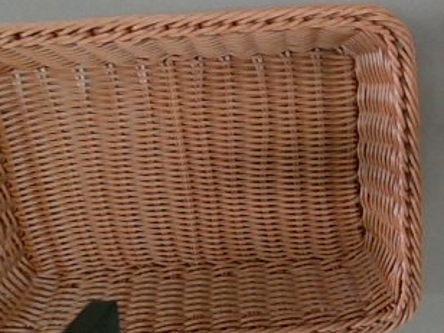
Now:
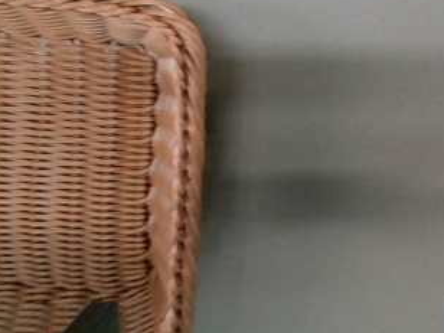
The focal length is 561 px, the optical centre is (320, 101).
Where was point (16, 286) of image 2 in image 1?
[257, 262]
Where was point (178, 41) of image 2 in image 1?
[391, 37]
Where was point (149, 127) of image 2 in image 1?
[353, 114]
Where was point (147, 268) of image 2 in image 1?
[362, 233]
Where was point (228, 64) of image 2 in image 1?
hidden
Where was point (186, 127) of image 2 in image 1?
[405, 106]
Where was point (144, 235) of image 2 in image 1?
[357, 205]
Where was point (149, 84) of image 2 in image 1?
[349, 78]
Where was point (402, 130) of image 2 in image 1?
out of view
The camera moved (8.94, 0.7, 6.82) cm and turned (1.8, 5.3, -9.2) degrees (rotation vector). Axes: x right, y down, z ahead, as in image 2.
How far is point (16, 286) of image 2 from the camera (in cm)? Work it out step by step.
Match in image 1: (257, 262)
Lens distortion: small
With the camera's turn undone = (257, 262) rotated by (-1.8, -5.3, 9.2) degrees = (176, 267)
Parallax in x = 176 - 16 = 160 px
Pixels from centre = 176 - 320 = -144 px
Depth = (focal length × move right - pixels from centre × move ahead) / parallax = (561 × 8.94 - (-144) × 6.82) / 160 = (5015.34 - (-982.08)) / 160 = 5997.42 / 160 = 37.5 cm
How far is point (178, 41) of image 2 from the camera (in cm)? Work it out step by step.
Match in image 1: (391, 37)
Lens distortion: small
With the camera's turn undone = (391, 37) rotated by (-1.8, -5.3, 9.2) degrees = (347, 63)
Parallax in x = 347 - 178 = 169 px
Pixels from centre = 347 - 320 = 27 px
Depth = (focal length × move right - pixels from centre × move ahead) / parallax = (561 × 8.94 - 27 × 6.82) / 169 = (5015.34 - 184.14) / 169 = 4831.2 / 169 = 28.6 cm
